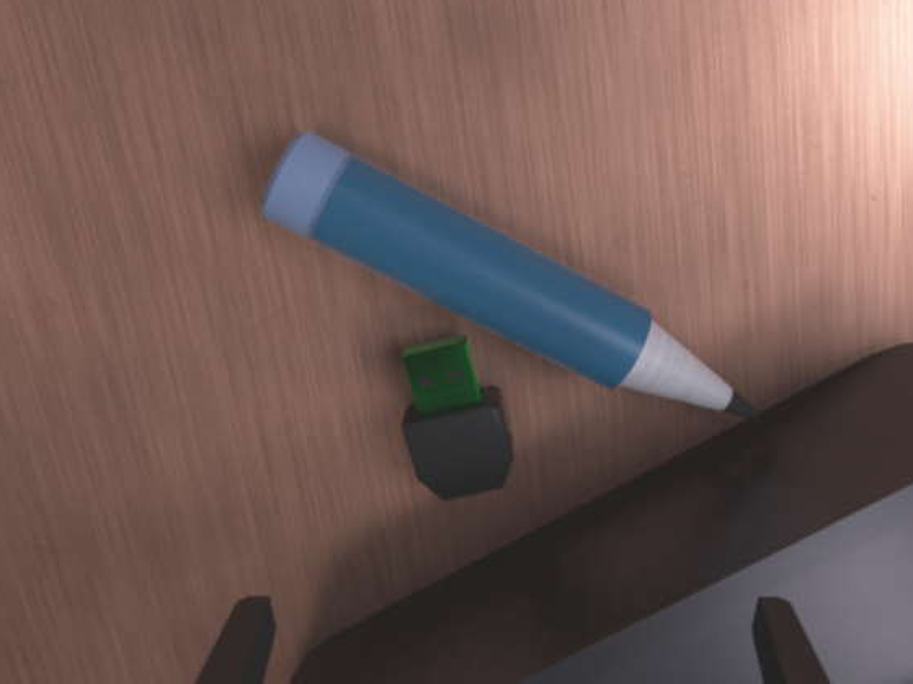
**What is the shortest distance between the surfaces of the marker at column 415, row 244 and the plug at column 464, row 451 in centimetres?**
0.5 centimetres

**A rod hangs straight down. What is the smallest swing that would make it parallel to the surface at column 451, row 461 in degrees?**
90°

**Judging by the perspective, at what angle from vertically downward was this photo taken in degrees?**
20°

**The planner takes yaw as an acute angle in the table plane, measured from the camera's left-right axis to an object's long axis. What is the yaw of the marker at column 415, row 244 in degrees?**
27°

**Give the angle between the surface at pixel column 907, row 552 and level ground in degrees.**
0°

